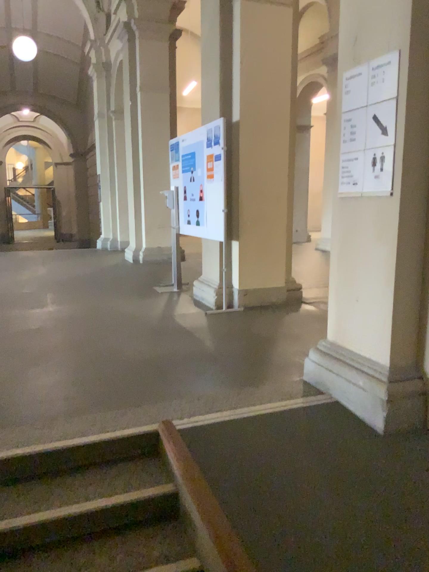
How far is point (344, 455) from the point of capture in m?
2.21

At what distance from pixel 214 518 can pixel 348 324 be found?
4.62 feet

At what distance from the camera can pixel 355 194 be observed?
2.60 meters

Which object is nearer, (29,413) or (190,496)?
(190,496)

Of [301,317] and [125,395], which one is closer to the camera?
[125,395]

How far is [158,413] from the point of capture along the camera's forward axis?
256 cm

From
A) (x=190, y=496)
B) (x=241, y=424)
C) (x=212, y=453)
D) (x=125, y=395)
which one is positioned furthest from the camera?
(x=125, y=395)

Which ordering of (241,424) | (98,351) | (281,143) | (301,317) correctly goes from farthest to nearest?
(281,143)
(301,317)
(98,351)
(241,424)

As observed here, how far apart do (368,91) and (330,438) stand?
5.80ft

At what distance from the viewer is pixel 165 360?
346 centimetres

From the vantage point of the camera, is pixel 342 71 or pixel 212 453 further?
pixel 342 71

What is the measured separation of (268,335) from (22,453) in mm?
2383

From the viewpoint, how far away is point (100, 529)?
2016 millimetres

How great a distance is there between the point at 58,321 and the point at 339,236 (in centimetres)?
290

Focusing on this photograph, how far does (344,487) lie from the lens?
199 centimetres

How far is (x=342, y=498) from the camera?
1.92 m

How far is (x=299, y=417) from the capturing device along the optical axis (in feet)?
8.35

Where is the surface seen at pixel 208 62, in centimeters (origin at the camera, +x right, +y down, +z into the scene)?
(-6, -221, 483)

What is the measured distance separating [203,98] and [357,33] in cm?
266

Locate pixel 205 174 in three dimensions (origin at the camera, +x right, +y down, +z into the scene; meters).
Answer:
(-0.08, -1.06, 4.78)

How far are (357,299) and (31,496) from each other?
1.87 m

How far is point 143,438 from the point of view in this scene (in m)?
2.39

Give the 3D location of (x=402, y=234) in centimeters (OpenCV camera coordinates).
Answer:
(91, -22, 229)
